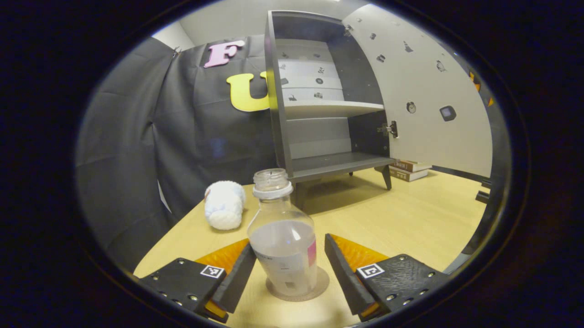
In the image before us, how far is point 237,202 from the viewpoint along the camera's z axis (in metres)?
0.363

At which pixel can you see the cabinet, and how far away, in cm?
[328, 100], 34.7 cm

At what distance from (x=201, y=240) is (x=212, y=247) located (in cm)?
5.4

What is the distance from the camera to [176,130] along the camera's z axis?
2.131 feet

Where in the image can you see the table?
(410, 218)

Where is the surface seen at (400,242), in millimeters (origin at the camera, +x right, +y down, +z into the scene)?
(242, 190, 210)

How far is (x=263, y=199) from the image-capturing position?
0.118 m

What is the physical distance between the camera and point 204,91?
25.63 inches

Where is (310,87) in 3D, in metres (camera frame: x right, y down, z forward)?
(0.098, -0.437, 0.611)

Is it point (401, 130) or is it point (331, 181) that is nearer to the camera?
point (401, 130)

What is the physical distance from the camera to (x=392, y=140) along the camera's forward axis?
0.392 meters

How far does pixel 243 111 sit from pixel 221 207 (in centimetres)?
61.3

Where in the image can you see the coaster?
[322, 282]

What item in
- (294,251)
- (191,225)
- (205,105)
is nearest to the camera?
(294,251)

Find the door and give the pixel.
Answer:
(424,100)

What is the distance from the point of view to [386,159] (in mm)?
405

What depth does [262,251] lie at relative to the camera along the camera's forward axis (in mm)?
108

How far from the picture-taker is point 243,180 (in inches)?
31.74

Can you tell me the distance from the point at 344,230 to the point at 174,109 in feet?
3.494

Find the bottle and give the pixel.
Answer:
(284, 236)

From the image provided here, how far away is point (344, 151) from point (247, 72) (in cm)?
77.5

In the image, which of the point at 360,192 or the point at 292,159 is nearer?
the point at 360,192
